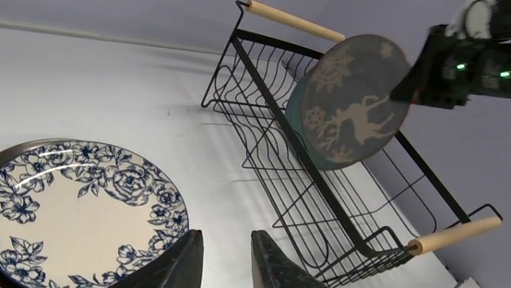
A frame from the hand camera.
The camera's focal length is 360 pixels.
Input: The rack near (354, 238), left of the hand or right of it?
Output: right
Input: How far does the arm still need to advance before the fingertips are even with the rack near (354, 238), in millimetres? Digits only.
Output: 145
